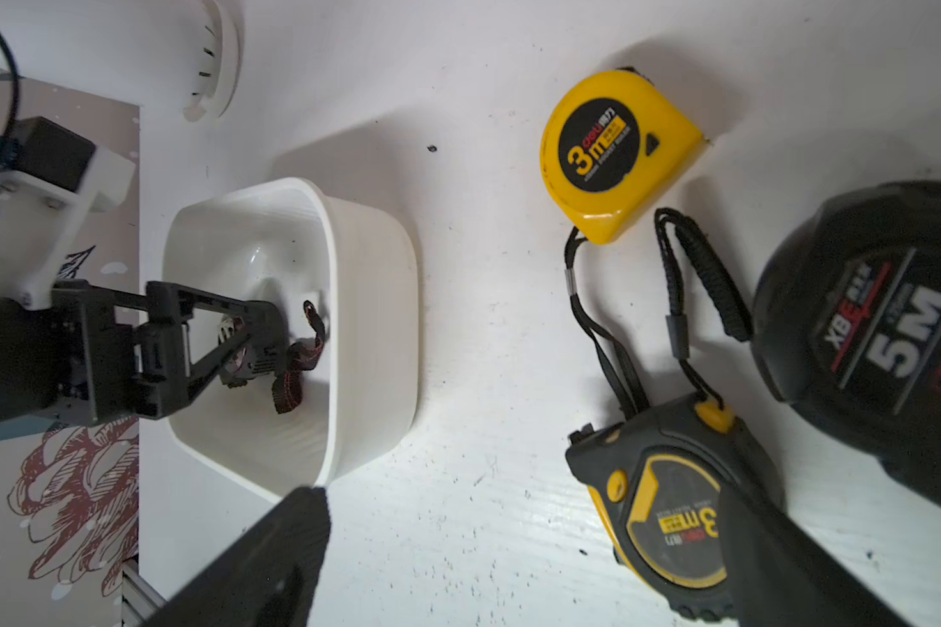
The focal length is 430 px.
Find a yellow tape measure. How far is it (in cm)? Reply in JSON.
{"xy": [622, 142], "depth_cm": 16.8}
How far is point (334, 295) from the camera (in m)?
0.20
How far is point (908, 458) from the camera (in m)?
0.11
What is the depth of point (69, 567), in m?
0.55
